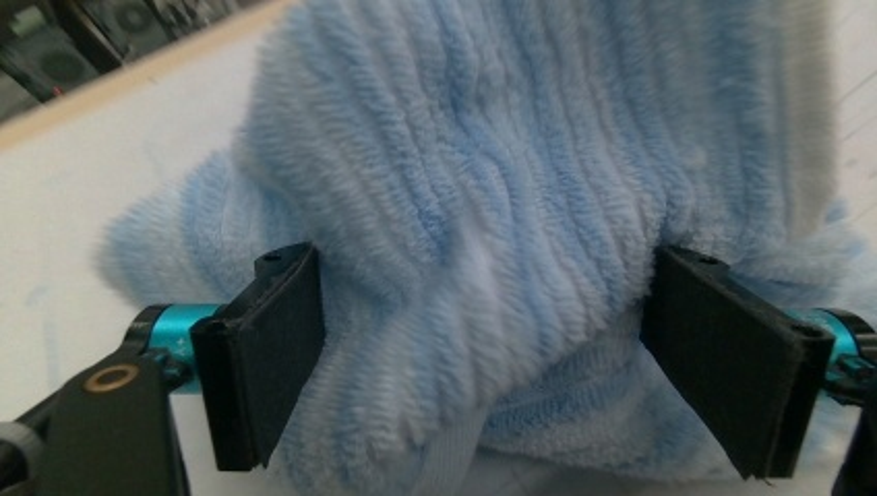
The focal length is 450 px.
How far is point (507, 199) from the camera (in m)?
0.089
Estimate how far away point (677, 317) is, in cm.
8.6
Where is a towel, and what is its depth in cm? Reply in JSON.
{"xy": [489, 143], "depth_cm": 9.0}
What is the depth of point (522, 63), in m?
0.088
